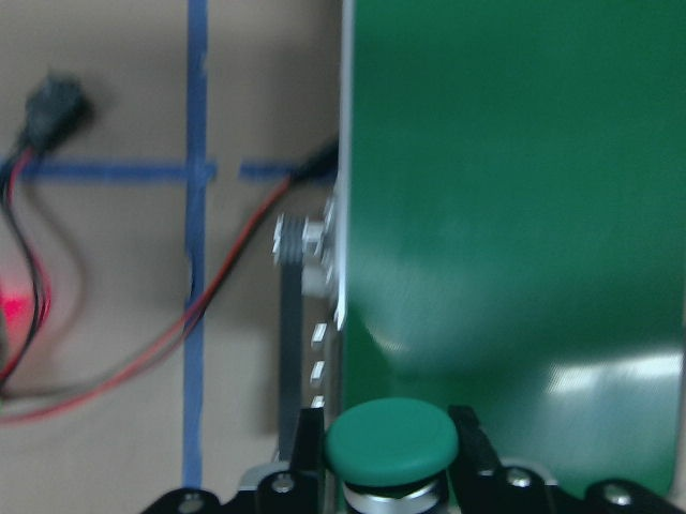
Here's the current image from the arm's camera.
Q1. In terms of distance to the camera, which is greater: point (x=494, y=106) or point (x=102, y=369)?
A1. point (x=102, y=369)

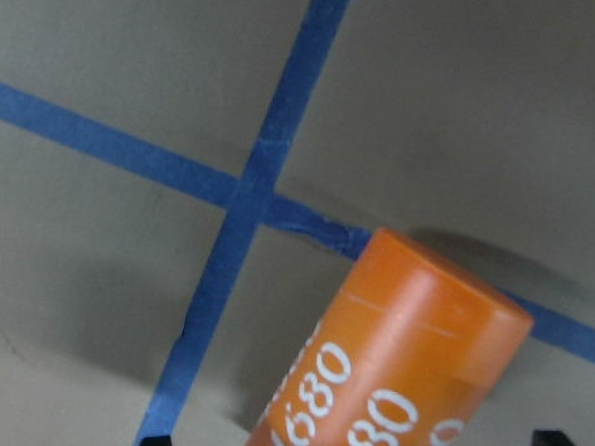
Q2. In terms of distance to the camera, which is greater: point (x=228, y=37) or point (x=427, y=279)?
A2. point (x=228, y=37)

